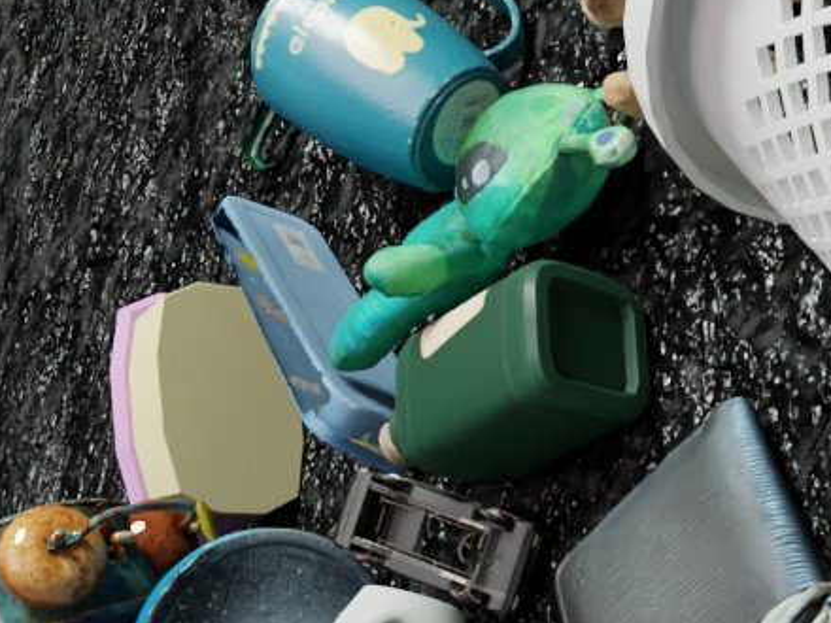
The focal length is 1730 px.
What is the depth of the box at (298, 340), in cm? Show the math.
Edges: (258, 202), (382, 469)
Actual size ≈ 14.3 cm
Size in the image = √((382 - 258)² + (469 - 202)²) = 294 px
Depth = focal length × actual size / size in the image = 1730 × 14.3 / 294 = 84.1 cm
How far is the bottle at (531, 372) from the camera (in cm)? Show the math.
Edges: (379, 440), (644, 312)
Actual size ≈ 11.9 cm
Size in the image = √((644 - 379)² + (440 - 312)²) = 294 px
Depth = focal length × actual size / size in the image = 1730 × 11.9 / 294 = 70.0 cm
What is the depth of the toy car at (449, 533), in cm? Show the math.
Edges: (342, 508), (524, 572)
Actual size ≈ 8.0 cm
Size in the image = √((524 - 342)² + (572 - 508)²) = 193 px
Depth = focal length × actual size / size in the image = 1730 × 8.0 / 193 = 71.7 cm
